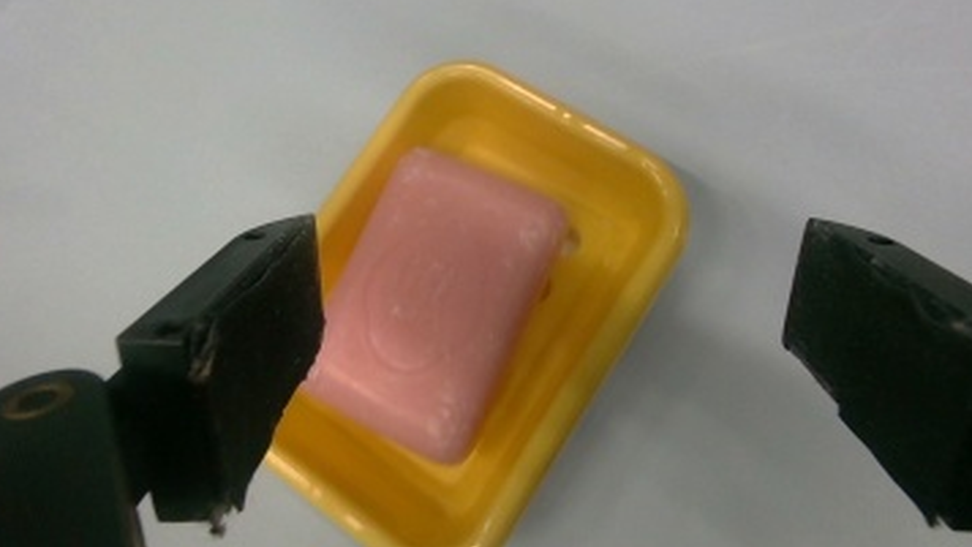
**Question:** How long would the pink soap bar at (458,249) be if I held it up to a ruler in m? Leave out the unit.
**Answer:** 0.073

**Question:** Does the pink soap bar at (458,249) surpass 0.07 m in width? Write 1 for yes and 0 for no.
**Answer:** 0

**Question:** How far does the yellow soap dish at (404,502) lie from the point of view of this shot in m? Leave out the unit.
**Answer:** 0.162

**Question:** How far off is the pink soap bar at (458,249) from whoever took this picture in m? Leave out the unit.
**Answer:** 0.158

